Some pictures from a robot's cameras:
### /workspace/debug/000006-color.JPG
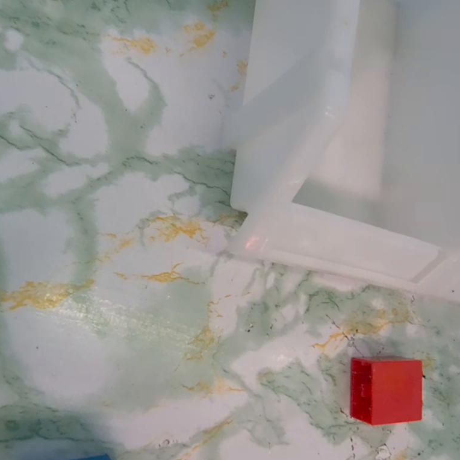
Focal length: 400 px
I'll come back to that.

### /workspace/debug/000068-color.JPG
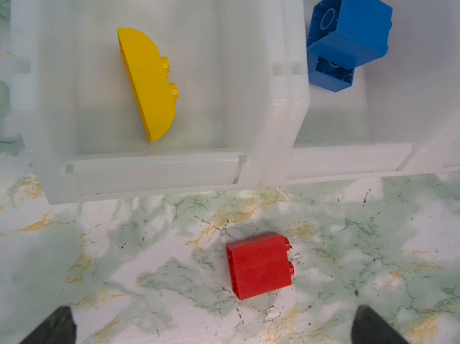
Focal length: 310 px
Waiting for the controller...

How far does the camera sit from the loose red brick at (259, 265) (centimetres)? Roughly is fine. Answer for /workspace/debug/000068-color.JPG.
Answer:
Around 21 cm
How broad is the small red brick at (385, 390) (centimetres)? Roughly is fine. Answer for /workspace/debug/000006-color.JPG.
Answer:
Around 4 cm
